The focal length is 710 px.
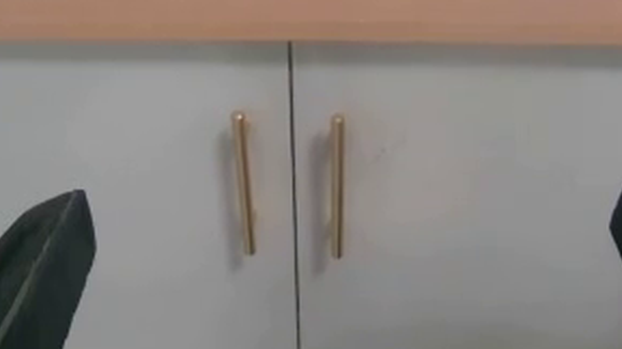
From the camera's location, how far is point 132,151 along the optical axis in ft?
2.110

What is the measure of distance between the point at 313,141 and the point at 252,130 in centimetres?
5.5

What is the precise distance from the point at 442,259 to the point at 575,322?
0.180 metres

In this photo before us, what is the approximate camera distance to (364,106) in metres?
0.611

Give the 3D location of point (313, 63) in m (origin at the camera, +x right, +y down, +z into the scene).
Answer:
(0.002, -0.090, 0.587)

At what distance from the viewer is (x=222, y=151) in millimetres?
642

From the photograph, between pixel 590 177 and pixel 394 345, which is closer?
pixel 590 177

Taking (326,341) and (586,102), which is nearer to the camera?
(586,102)

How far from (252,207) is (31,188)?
214mm

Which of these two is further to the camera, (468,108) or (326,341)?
(326,341)

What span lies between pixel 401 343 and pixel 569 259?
21.1 centimetres

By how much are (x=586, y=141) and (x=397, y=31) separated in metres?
0.203

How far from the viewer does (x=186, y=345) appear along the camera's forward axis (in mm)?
803

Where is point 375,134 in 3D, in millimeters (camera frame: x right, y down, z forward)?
(57, -34, 627)

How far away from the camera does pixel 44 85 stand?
60.4 cm

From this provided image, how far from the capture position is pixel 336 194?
24.70 inches

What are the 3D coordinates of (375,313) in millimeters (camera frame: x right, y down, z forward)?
(71, 154, 761)

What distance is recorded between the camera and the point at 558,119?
611mm

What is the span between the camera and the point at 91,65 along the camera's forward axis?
0.592 metres

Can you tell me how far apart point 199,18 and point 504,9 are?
0.249 metres

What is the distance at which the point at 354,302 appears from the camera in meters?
0.753
